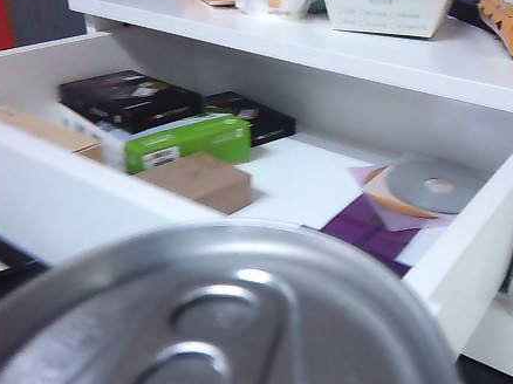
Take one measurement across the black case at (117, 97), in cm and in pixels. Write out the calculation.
Real size ~ 14.7 cm
Endpoints: (65, 83), (185, 116)
Apparent size = sqrt((185 - 65)**2 + (116 - 83)**2) = 124 px
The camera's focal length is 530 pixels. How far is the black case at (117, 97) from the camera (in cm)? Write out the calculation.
Depth = focal length * real size / apparent size = 530 * 14.7 / 124 = 62.8 cm
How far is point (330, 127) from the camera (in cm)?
65.5
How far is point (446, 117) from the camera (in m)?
0.57
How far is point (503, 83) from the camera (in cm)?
43.4
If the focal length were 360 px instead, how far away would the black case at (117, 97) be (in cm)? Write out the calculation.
Depth = focal length * real size / apparent size = 360 * 14.7 / 124 = 42.7 cm
